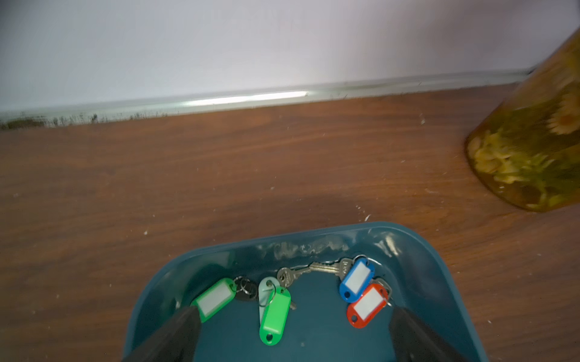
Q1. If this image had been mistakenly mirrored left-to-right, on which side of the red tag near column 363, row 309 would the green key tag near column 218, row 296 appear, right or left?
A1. right

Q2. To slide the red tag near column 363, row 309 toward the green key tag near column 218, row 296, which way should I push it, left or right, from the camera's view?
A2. left

